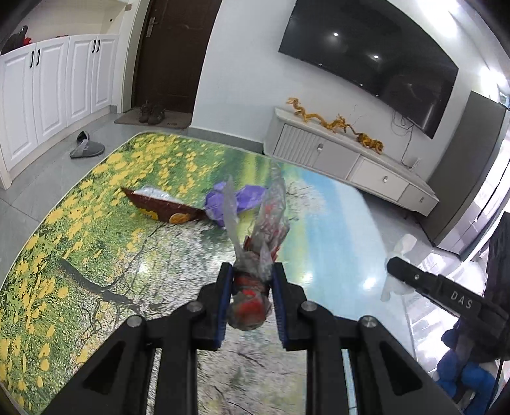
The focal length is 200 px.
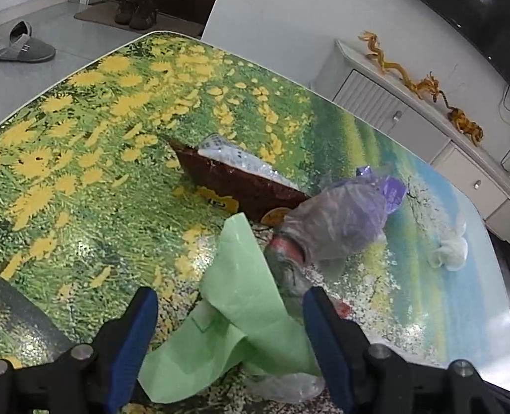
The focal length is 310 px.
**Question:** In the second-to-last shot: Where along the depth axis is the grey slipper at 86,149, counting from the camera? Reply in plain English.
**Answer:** In camera coordinates, the grey slipper at 86,149 has a depth of 97.5 cm.

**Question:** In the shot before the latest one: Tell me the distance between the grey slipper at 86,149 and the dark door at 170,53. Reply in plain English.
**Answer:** Between the grey slipper at 86,149 and the dark door at 170,53, the distance is 134.7 cm.

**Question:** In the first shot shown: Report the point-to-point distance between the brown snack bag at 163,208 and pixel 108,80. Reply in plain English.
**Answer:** The Euclidean distance from the brown snack bag at 163,208 to pixel 108,80 measures 226.6 cm.

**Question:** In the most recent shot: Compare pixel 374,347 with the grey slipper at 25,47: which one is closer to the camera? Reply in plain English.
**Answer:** The nearer to the camera, of pixel 374,347 and the grey slipper at 25,47, is pixel 374,347.

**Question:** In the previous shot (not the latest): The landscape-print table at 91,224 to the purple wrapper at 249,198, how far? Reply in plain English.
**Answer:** The straight-line distance between the landscape-print table at 91,224 and the purple wrapper at 249,198 is 22.9 cm.

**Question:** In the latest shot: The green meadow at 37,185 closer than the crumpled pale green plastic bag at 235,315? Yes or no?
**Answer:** No

